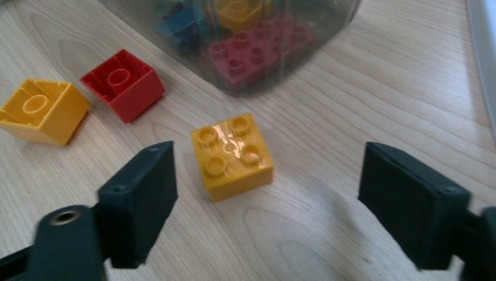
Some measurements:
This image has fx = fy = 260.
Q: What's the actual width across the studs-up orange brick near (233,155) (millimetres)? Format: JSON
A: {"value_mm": 31}
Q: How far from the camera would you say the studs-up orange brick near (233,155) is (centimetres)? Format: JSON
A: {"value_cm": 11.6}
